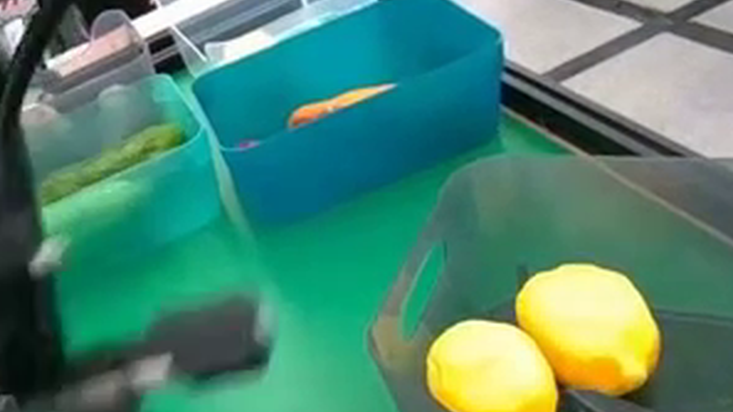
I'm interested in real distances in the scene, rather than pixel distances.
Input: how far away is the spot at (250, 168) from the spot at (583, 223)
Output: My estimate is 20.4 centimetres.
Input: Distance between the spot at (324, 346) and the spot at (460, 277) please
Output: Straight line: 8.5 centimetres.
Input: Give me the depth of the spot at (583, 223).
Output: 41.3 centimetres.
Input: Between the spot at (460, 277) and the spot at (304, 307), which is nearer the lens?
Output: The nearer one is the spot at (460, 277).
Input: How far back from the lens is the spot at (322, 368)?
Output: The camera is 42.7 centimetres from the spot at (322, 368).
Input: Next: the spot at (250, 168) or the spot at (324, 346), which is closer to the camera?
Output: That's the spot at (324, 346).
Input: What distance separates the spot at (519, 20) from the camera?
Output: The camera is 271.0 centimetres from the spot at (519, 20).
